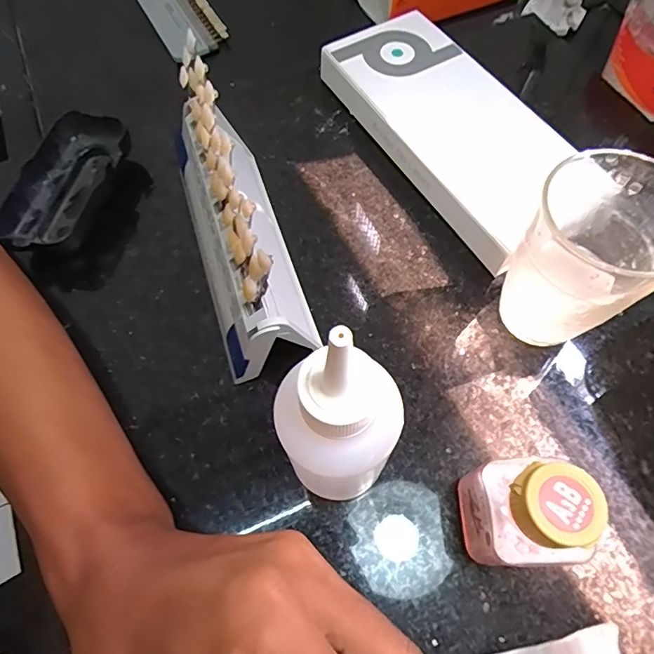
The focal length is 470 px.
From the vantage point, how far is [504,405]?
0.254m

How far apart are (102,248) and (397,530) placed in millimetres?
551

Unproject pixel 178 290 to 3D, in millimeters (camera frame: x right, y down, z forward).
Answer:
(-92, -23, 287)

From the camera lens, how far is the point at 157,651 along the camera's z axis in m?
0.146

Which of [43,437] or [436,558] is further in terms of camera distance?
[436,558]

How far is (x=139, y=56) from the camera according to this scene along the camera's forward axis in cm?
47.2

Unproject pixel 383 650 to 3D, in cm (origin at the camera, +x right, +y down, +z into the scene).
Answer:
(1.7, 10.0, 14.4)

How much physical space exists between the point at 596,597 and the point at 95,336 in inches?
11.57

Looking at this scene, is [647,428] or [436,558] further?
[647,428]

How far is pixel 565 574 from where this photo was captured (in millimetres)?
219

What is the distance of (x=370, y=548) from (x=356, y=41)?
1.113 ft

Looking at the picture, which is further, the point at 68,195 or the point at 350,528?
the point at 68,195

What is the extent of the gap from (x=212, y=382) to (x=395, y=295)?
120 millimetres

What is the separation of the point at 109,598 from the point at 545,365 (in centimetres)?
23.6

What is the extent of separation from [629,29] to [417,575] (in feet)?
1.333

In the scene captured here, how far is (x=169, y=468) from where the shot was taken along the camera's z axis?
24.3cm

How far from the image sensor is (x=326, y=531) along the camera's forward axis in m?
0.228

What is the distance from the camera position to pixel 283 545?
16.2cm

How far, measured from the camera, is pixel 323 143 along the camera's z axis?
1.113 feet

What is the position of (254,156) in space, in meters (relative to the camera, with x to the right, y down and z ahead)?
(-0.052, -0.121, 0.331)

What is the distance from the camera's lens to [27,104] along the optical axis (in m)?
0.491

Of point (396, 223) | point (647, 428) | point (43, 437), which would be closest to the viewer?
point (43, 437)

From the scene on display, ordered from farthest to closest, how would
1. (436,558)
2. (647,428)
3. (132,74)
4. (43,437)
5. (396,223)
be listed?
(132,74)
(396,223)
(647,428)
(436,558)
(43,437)
